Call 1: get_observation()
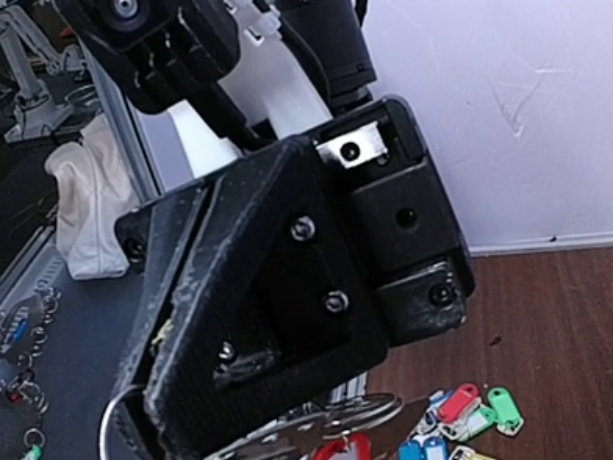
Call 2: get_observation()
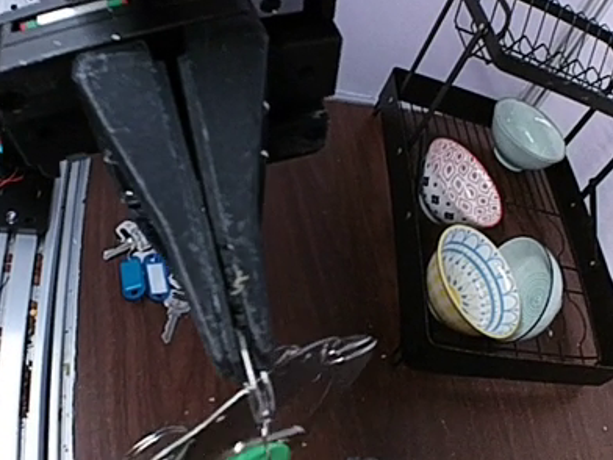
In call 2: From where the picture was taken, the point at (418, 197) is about 561 mm away.
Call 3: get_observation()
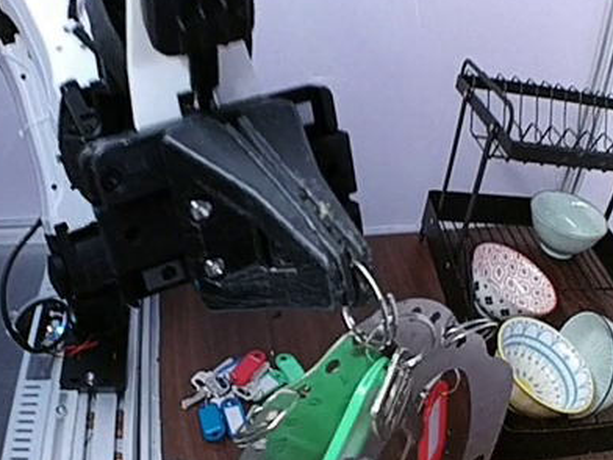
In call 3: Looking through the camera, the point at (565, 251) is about 691 mm away.
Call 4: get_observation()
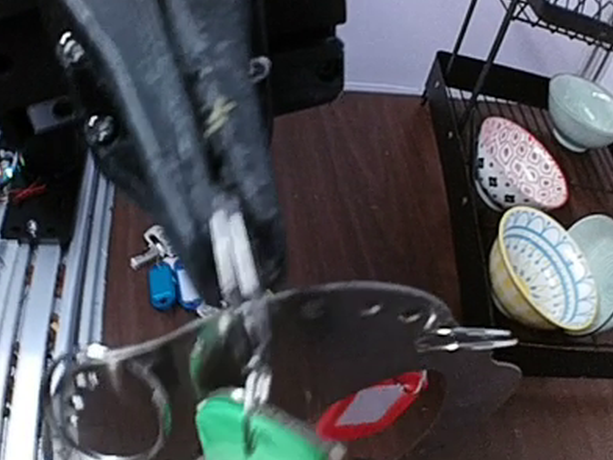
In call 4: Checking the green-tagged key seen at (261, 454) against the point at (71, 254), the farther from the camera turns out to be the point at (71, 254).
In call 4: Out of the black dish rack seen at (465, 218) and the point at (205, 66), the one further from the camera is the black dish rack seen at (465, 218).
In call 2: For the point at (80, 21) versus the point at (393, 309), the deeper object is the point at (393, 309).
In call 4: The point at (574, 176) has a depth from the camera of 609 mm.
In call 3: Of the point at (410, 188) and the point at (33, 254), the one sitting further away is the point at (410, 188).
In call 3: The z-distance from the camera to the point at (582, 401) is 465 mm.
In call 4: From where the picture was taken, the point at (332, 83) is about 144 mm away.
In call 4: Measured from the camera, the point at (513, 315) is 425 mm away.
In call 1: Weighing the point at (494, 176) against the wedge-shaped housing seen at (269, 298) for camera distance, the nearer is the wedge-shaped housing seen at (269, 298).
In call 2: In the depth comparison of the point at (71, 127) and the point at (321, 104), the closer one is the point at (71, 127).
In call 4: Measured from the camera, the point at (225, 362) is 76 mm away.
